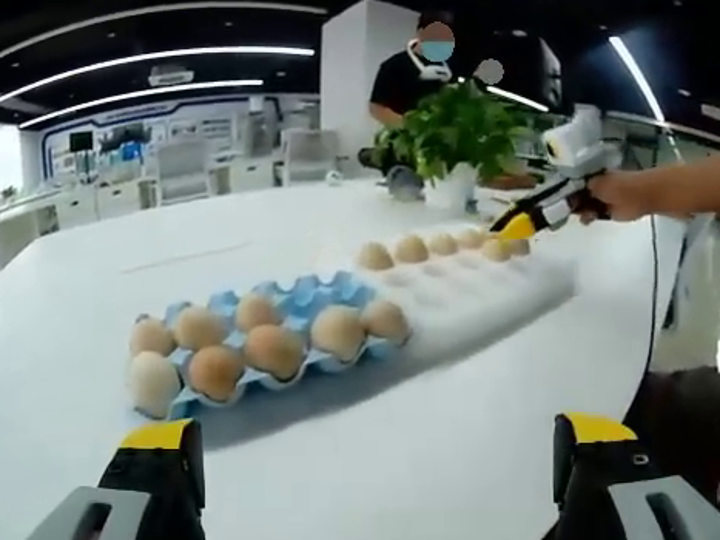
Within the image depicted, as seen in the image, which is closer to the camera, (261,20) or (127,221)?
(127,221)

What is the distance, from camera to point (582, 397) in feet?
0.709

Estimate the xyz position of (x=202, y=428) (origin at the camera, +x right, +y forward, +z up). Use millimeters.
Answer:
(-115, 198, -114)

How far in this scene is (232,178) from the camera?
257.0cm

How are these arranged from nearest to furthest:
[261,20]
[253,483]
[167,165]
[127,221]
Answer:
[253,483] < [127,221] < [167,165] < [261,20]

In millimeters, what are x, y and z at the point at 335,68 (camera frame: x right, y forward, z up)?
(-318, 3394, 2413)

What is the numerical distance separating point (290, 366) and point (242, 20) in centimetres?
468.6

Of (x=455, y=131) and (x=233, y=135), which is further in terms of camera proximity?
(x=233, y=135)

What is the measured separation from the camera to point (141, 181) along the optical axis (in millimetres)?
2136

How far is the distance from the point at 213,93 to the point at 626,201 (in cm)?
688.4

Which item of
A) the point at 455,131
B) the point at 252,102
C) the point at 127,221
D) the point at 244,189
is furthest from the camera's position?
the point at 252,102

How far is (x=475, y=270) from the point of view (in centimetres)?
38.3

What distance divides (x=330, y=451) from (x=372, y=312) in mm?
111

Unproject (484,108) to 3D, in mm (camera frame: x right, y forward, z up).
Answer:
(302, 688, 395)

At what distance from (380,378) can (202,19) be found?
4602 millimetres

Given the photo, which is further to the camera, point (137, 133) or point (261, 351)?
point (137, 133)

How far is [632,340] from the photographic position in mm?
277

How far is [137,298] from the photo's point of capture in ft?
1.221

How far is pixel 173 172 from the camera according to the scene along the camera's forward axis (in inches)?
87.97

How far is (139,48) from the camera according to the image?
3.009 meters

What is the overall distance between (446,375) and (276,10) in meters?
4.488

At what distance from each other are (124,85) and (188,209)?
6318 millimetres

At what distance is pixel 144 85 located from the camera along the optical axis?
14.998ft
